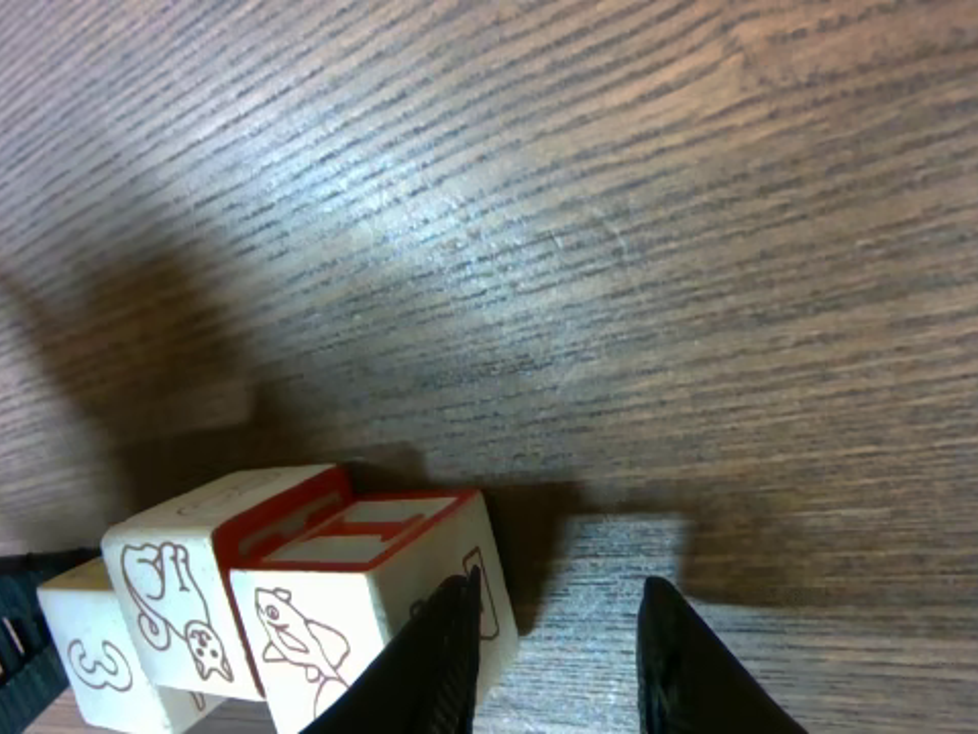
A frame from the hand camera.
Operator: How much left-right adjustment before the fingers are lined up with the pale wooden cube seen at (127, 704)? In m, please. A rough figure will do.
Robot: Around 0.08 m to the left.
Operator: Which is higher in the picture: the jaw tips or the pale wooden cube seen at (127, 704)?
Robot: In the picture, the jaw tips appear higher than the pale wooden cube seen at (127, 704).
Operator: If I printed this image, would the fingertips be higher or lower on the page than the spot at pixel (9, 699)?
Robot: In the image, the fingertips appear higher than the spot at pixel (9, 699).
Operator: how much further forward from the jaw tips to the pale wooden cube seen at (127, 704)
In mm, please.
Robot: Close to 14 mm.
